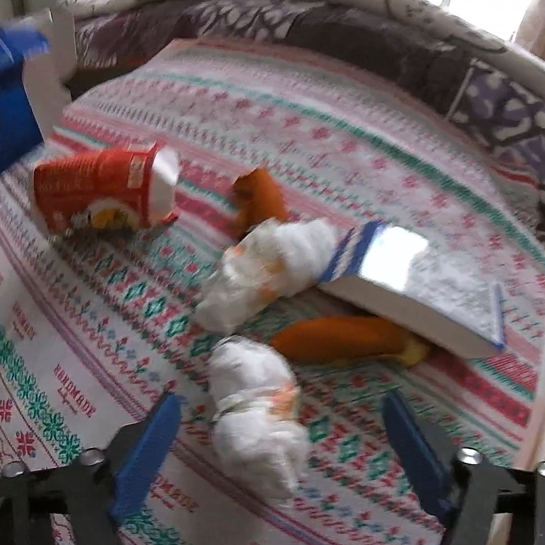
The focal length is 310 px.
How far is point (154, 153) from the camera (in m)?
0.147
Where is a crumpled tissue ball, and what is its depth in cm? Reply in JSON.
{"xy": [256, 421], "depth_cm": 10.5}
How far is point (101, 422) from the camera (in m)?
0.130
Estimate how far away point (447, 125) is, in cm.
28.7
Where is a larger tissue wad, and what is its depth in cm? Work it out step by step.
Position in the image: (269, 270)
Edges: (244, 237), (280, 298)
Apparent span = sqrt((280 - 244)**2 + (298 - 237)**2) = 71 px
True span ~ 3.5 cm
Distance = focal length * true span / apparent span = 310 * 3.5 / 71 = 15.3 cm
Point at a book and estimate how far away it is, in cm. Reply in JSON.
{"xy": [426, 290], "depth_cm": 14.0}
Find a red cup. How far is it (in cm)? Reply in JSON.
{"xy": [105, 187], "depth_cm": 14.1}
